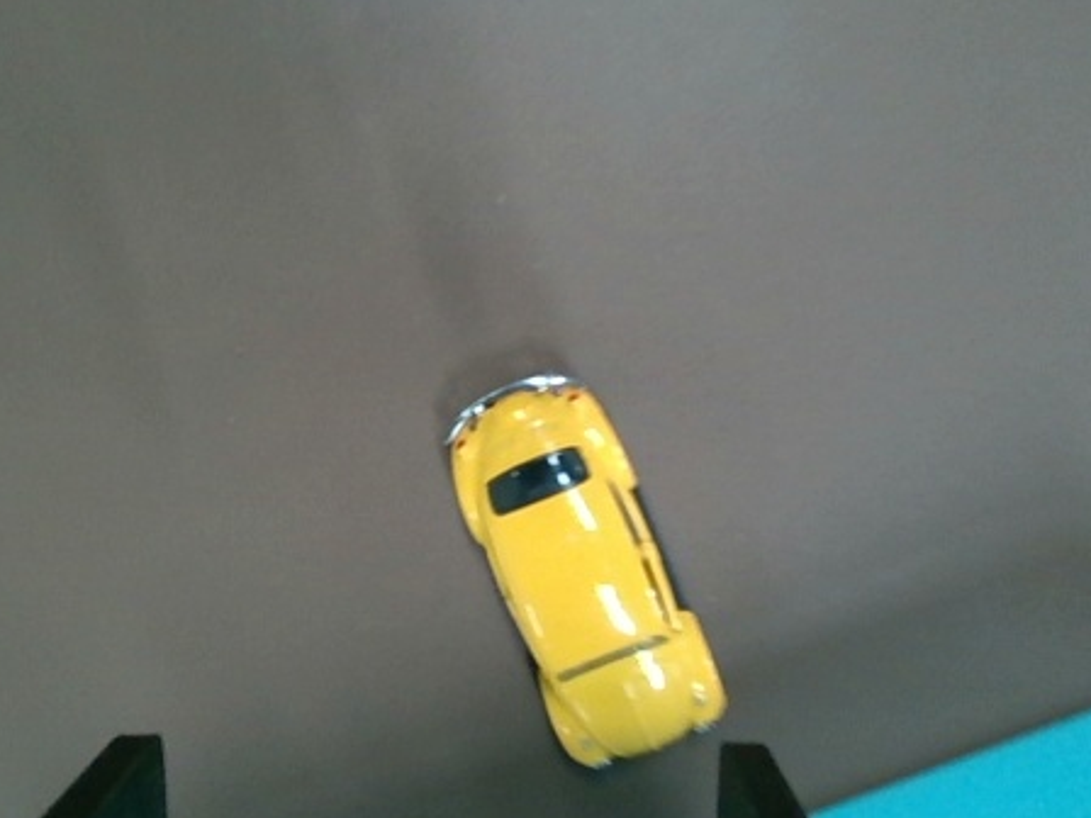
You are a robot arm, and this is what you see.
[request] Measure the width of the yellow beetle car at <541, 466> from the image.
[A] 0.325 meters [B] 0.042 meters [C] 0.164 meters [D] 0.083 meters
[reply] [B]
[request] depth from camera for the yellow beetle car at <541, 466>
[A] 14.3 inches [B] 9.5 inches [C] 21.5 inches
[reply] [B]
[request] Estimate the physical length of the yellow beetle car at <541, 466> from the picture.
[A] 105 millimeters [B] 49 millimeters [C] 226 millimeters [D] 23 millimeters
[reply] [A]
